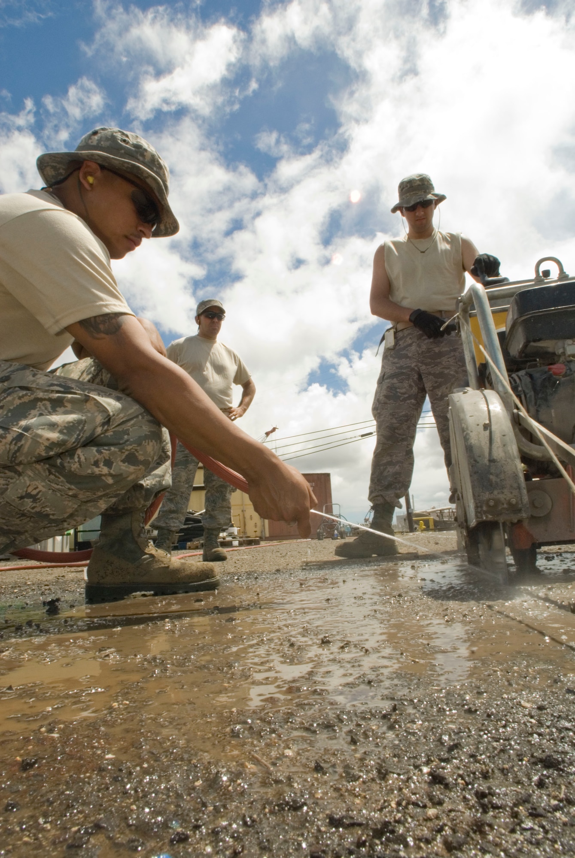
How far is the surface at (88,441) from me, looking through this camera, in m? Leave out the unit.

1.38

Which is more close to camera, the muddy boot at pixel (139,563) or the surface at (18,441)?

surface at (18,441)

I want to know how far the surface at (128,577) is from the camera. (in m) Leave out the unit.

1.74

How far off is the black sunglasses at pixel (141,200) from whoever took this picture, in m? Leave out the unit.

1.60

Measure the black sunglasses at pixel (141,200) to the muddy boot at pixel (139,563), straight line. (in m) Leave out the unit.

0.86

